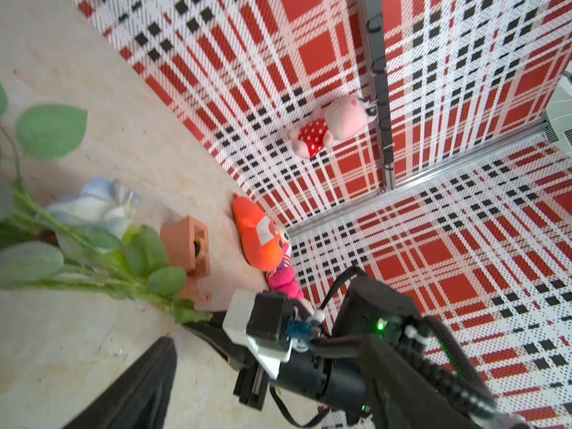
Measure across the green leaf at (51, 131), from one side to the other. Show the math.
Physical span ≈ 3.4 cm
Opposite edges: (51, 104), (51, 158)
Span in the image = 158 - 104 = 54 px
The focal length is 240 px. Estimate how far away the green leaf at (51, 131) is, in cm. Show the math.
Distance from the camera = focal length · physical span / span in the image = 240 · 3.4 / 54 = 15.1 cm
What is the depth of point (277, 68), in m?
0.552
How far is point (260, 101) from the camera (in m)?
0.608
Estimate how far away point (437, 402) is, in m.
0.062
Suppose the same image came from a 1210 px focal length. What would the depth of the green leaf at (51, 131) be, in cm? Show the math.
Distance from the camera = focal length · physical span / span in the image = 1210 · 3.4 / 54 = 76.2 cm
